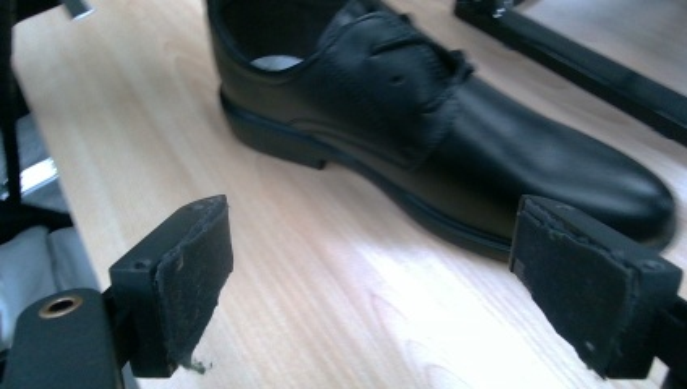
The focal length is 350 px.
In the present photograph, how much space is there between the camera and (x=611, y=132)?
0.249m

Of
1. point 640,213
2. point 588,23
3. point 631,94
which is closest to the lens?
point 640,213

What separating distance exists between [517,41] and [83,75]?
38.4 cm

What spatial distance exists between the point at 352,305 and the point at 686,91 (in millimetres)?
294

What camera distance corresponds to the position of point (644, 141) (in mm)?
243

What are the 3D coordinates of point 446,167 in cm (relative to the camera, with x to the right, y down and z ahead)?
(5.3, -1.4, 18.1)

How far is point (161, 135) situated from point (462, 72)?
8.89 inches

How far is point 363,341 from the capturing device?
19.0 cm

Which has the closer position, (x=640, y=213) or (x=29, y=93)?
(x=640, y=213)

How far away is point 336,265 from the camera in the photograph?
0.213m

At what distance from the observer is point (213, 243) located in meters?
0.085

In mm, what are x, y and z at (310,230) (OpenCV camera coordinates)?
(-21, 24, 225)

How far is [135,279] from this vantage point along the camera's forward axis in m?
0.063

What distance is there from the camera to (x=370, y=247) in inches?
8.55

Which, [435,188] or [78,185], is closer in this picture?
[435,188]

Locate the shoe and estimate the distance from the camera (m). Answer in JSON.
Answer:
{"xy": [422, 122], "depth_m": 0.175}

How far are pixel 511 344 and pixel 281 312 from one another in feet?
0.412

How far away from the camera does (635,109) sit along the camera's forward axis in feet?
0.821
